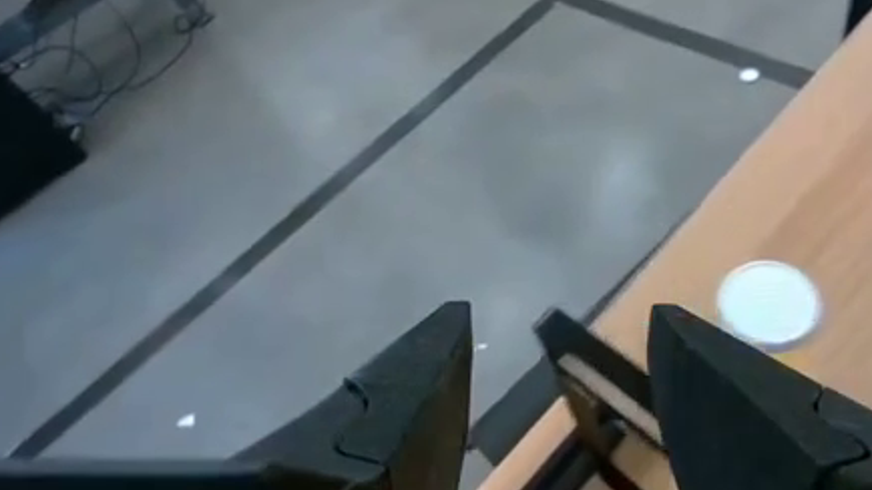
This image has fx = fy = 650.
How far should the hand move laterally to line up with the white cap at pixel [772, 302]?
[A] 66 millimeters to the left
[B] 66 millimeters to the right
B
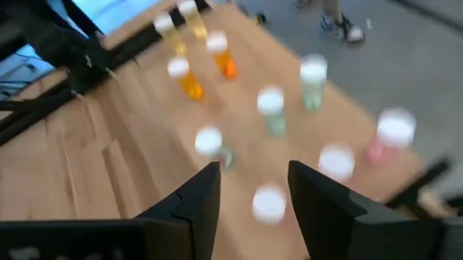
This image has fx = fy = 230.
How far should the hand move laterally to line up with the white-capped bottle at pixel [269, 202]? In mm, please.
16 millimeters to the right
